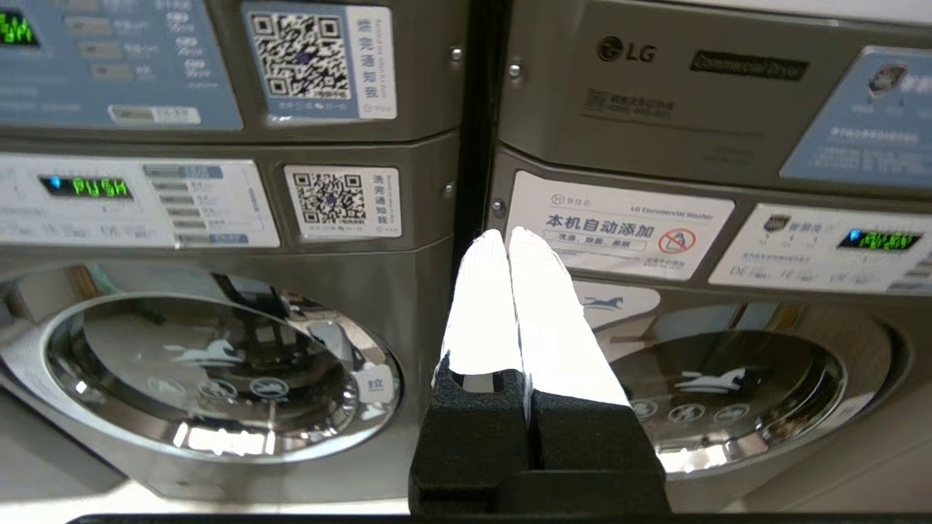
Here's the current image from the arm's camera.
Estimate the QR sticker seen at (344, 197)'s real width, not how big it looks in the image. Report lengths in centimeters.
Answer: approx. 10.0 centimeters
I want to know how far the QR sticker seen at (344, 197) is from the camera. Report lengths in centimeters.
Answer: approx. 44.8 centimeters
